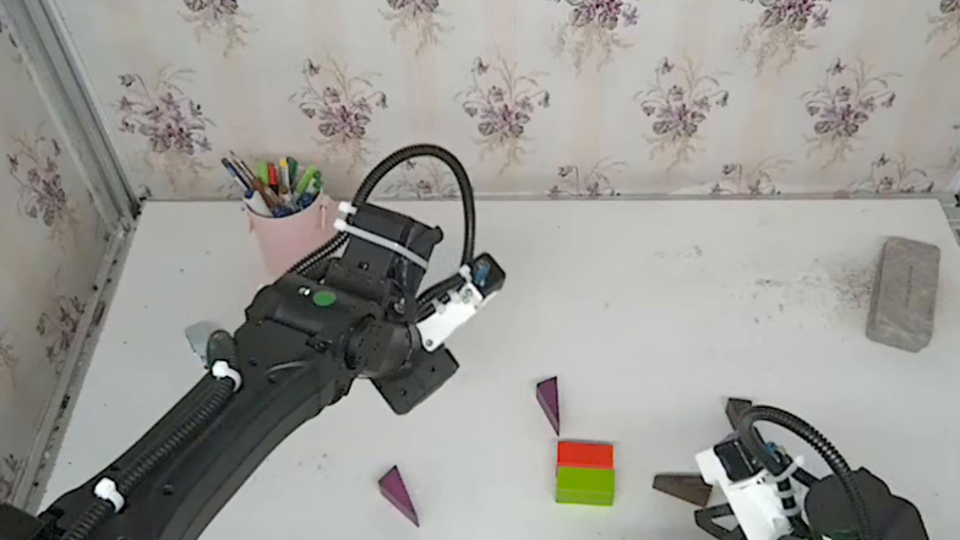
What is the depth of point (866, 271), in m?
1.15
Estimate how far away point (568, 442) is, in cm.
99.2
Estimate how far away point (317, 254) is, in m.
0.66
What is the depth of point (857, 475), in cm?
60.9
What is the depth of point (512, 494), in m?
0.94
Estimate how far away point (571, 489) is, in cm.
93.3
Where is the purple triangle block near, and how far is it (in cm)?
(392, 484), 93.1 cm
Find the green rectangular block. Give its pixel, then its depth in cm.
(573, 484), 93.9 cm
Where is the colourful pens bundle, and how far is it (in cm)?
(287, 186), 109.1 cm
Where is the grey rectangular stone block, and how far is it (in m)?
(901, 300), 1.085 m
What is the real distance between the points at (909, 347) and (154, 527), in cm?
88.7
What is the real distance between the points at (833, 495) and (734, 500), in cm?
9.1
